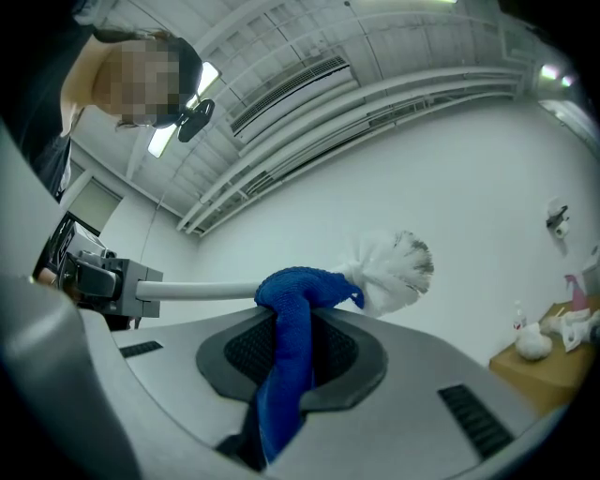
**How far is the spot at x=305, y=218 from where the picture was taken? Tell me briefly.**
The camera depth at the spot at x=305, y=218 is 1.21 metres.

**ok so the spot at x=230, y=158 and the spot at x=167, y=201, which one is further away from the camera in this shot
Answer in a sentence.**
Checking the spot at x=230, y=158 against the spot at x=167, y=201, the farther from the camera turns out to be the spot at x=167, y=201.

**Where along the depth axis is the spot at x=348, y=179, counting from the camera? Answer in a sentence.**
In camera coordinates, the spot at x=348, y=179 has a depth of 1.15 metres.

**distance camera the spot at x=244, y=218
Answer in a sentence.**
In camera coordinates, the spot at x=244, y=218 has a depth of 1.79 metres.

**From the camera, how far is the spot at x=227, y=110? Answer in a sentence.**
The distance between the camera and the spot at x=227, y=110 comes out to 1.13 metres.

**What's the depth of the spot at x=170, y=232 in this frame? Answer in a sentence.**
In this image, the depth of the spot at x=170, y=232 is roughly 1.92 metres.

